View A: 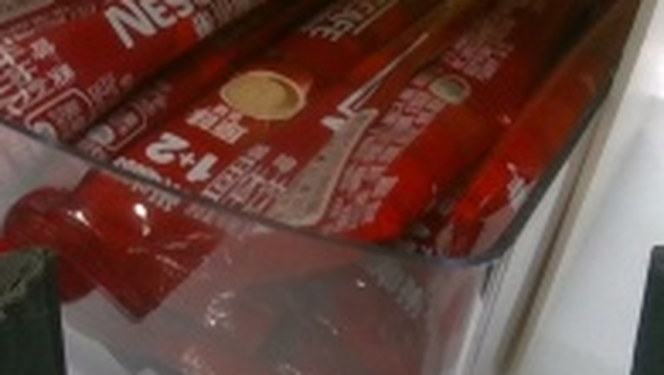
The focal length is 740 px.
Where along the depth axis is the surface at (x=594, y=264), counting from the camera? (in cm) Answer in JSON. {"result_cm": 19.0}
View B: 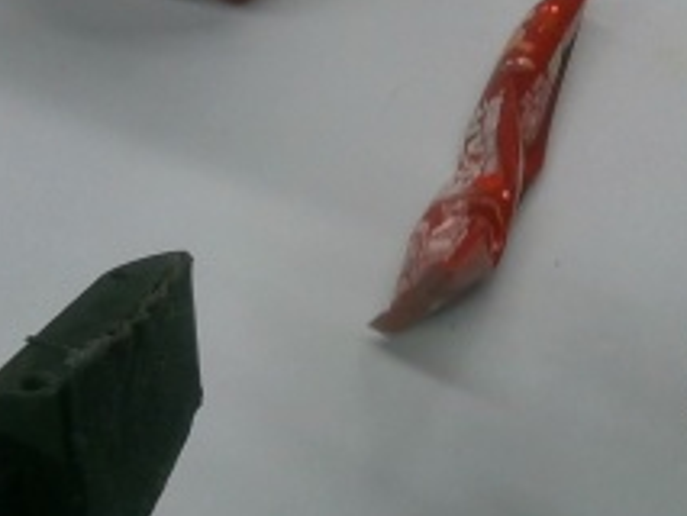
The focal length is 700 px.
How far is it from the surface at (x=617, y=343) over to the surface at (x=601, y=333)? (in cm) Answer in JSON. {"result_cm": 0.4}
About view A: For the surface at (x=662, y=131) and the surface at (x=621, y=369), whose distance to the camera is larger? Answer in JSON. {"result": "surface at (x=662, y=131)"}
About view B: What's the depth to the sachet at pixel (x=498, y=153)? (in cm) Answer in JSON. {"result_cm": 17.5}
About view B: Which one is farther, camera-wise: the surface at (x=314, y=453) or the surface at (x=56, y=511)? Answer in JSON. {"result": "surface at (x=314, y=453)"}
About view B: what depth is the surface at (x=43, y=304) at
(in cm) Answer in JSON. {"result_cm": 17.2}
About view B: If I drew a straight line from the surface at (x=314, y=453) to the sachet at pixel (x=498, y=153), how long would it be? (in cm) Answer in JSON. {"result_cm": 8.6}
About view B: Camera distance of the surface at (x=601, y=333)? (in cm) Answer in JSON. {"result_cm": 15.6}
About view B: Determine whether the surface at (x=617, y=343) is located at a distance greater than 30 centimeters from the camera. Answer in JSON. {"result": false}
